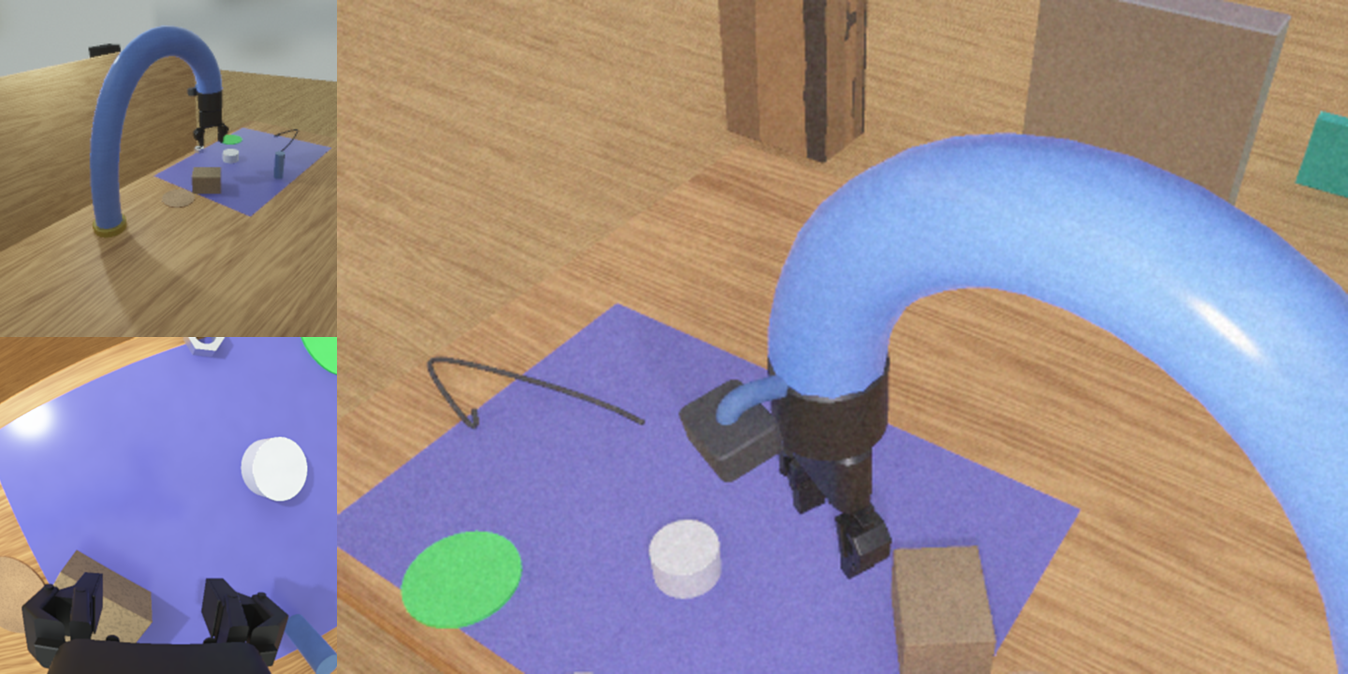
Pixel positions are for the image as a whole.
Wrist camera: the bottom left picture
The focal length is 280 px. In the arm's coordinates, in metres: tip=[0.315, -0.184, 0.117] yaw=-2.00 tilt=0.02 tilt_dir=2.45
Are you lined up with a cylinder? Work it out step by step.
Cylinder: at (274, 468)
Spot straight below the gripper: (149, 537)
Gap right in the image: about 0.104 m
Gap up in the image: about 0.073 m
Image right, in the arm's axes = (cos(yaw), sin(yaw)) = (cos(-2.00), sin(-2.00)) = (-0.416, -0.909)
Image up, in the arm's axes = (-sin(yaw), cos(yaw)) = (0.909, -0.416)
Move = gap right * image right + gap up * image up = 0.104 * (-0.416, -0.909) + 0.073 * (0.909, -0.416) = (0.023, -0.125) m
Goal = tip + move = (0.315, -0.184) + (0.023, -0.125) = (0.338, -0.309) m
Distance to move = sqrt(0.023^2 + (-0.125)^2) = 0.127 m
Lined up (within 0.02 m)? 0.127 >= 0.02, so no
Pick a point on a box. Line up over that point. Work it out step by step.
Box: at (118, 600)
Spot straight below the gripper: (149, 537)
Gap right in the image: about -0.024 m
Gap up in the image: about -0.042 m
Image right, in the arm's axes = (cos(yaw), sin(yaw)) = (cos(-2.00), sin(-2.00)) = (-0.416, -0.909)
Image up, in the arm's axes = (-sin(yaw), cos(yaw)) = (0.909, -0.416)
Move = gap right * image right + gap up * image up = -0.024 * (-0.416, -0.909) + (-0.042) * (0.909, -0.416) = (-0.028, 0.039) m
Goal = tip + move = (0.315, -0.184) + (-0.028, 0.039) = (0.287, -0.145) m
Distance to move = sqrt((-0.028)^2 + 0.039^2) = 0.048 m
Already lined up (within 0.02 m)? 0.048 >= 0.02, so no
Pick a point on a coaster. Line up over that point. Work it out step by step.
Coaster: at (6, 590)
Spot straight below the gripper: (149, 537)
Gap right in the image: about -0.153 m
Gap up in the image: about -0.071 m
Image right, in the arm's axes = (cos(yaw), sin(yaw)) = (cos(-2.00), sin(-2.00)) = (-0.416, -0.909)
Image up, in the arm's axes = (-sin(yaw), cos(yaw)) = (0.909, -0.416)
Move = gap right * image right + gap up * image up = -0.153 * (-0.416, -0.909) + (-0.071) * (0.909, -0.416) = (-0.001, 0.169) m
Goal = tip + move = (0.315, -0.184) + (-0.001, 0.169) = (0.314, -0.015) m
Distance to move = sqrt((-0.001)^2 + 0.169^2) = 0.169 m
Already lined up (within 0.02 m)? 0.169 >= 0.02, so no
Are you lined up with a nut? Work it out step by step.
Nut: at (202, 348)
Spot straight below the gripper: (149, 537)
Gap right in the image: about 0.039 m
Gap up in the image: about 0.176 m
Image right, in the arm's axes = (cos(yaw), sin(yaw)) = (cos(-2.00), sin(-2.00)) = (-0.416, -0.909)
Image up, in the arm's axes = (-sin(yaw), cos(yaw)) = (0.909, -0.416)
Move = gap right * image right + gap up * image up = 0.039 * (-0.416, -0.909) + 0.176 * (0.909, -0.416) = (0.144, -0.109) m
Goal = tip + move = (0.315, -0.184) + (0.144, -0.109) = (0.459, -0.293) m
Distance to move = sqrt(0.144^2 + (-0.109)^2) = 0.181 m
Lined up (within 0.02 m)? 0.181 >= 0.02, so no
